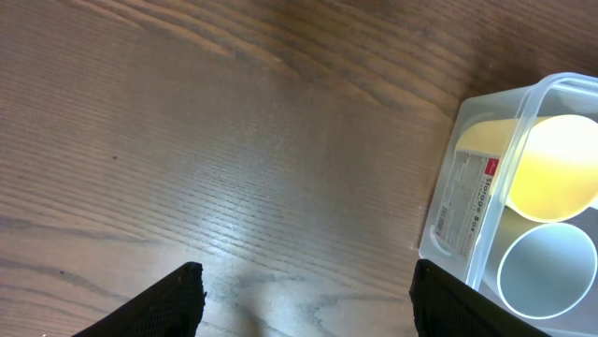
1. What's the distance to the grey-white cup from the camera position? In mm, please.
254 millimeters
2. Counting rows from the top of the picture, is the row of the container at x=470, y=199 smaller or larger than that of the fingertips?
smaller
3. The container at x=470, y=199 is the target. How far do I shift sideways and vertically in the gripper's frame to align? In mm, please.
right: 128 millimeters / down: 49 millimeters
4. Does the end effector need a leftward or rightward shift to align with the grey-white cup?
right
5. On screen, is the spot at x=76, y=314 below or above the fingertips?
below
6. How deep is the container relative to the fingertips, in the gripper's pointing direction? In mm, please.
125 millimeters
